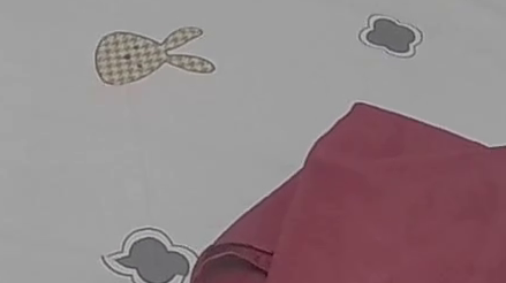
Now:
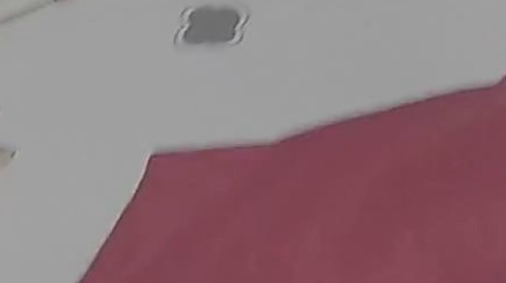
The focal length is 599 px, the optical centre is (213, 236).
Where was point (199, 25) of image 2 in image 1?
[381, 32]
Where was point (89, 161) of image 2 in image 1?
[279, 96]
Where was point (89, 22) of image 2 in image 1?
out of view
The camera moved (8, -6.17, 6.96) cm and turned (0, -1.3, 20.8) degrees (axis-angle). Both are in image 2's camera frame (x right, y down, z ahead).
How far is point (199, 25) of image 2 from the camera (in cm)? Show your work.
Match in image 1: (381, 32)
Lens distortion: too large to triangulate
Depth by eye ≈ 35.5 cm
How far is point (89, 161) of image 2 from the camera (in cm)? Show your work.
Match in image 1: (279, 96)
Lens distortion: small
Corrected for the turn = (279, 96) rotated by (0, 1.3, -20.8) degrees = (238, 79)
Disparity in x = 238 - 89 = 149 px
Pixels from centre = 238 - 213 = 25 px
Depth = (focal length · move right - pixels from centre · move ahead) / disparity = (599 · 8 - 25 · 6.96) / 149 = (4792 - 174) / 149 = 4618 / 149 = 31.0 cm
